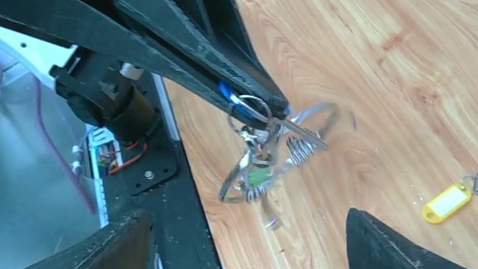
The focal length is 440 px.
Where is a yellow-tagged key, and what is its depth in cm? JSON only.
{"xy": [453, 198], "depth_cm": 39.8}
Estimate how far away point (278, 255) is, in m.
0.440
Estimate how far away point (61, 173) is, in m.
0.607
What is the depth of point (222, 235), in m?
0.473
